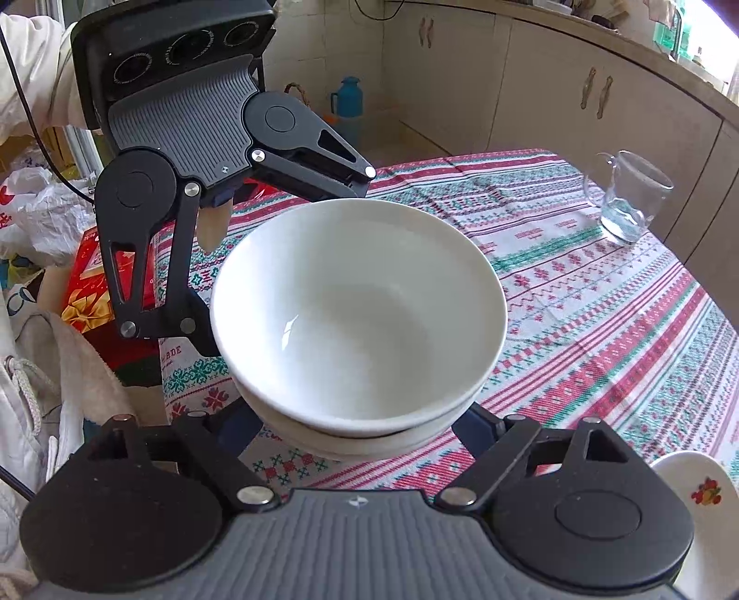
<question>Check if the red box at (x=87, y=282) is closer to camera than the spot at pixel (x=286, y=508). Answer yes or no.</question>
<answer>No.</answer>
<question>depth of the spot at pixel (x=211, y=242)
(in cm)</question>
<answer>Around 19.7 cm.</answer>
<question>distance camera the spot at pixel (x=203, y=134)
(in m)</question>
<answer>The depth is 0.139 m.</answer>
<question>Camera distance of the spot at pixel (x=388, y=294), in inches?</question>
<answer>Approximately 6.1 in.</answer>
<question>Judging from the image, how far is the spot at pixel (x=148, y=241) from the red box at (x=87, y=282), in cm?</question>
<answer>About 48.2 cm.</answer>
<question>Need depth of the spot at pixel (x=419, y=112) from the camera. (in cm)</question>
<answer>Roughly 142.5 cm.</answer>
